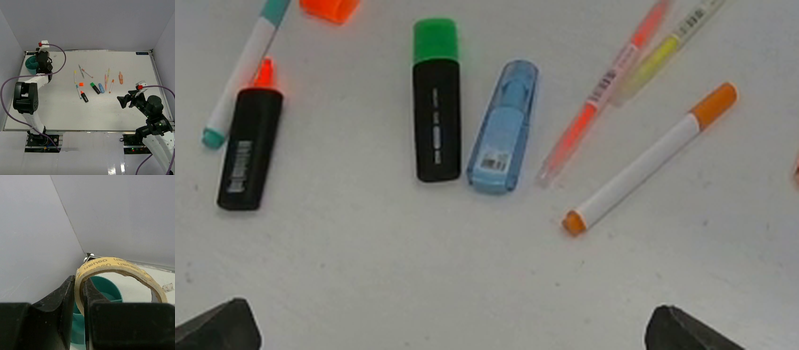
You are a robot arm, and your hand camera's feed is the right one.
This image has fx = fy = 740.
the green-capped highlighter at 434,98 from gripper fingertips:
28.2 centimeters
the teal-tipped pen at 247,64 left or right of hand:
left
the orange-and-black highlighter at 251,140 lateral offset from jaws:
left by 12.5 centimeters
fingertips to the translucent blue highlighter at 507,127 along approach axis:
21.9 centimeters
